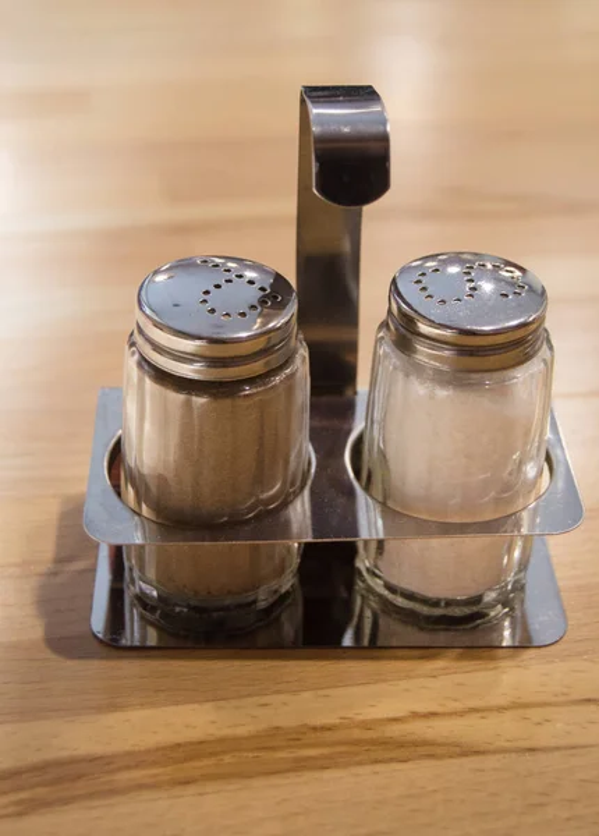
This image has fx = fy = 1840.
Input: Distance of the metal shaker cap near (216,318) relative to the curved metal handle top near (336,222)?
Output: around 5.7 cm
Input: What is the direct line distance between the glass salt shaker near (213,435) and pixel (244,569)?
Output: around 4.3 cm
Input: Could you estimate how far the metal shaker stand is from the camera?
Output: around 47.2 cm
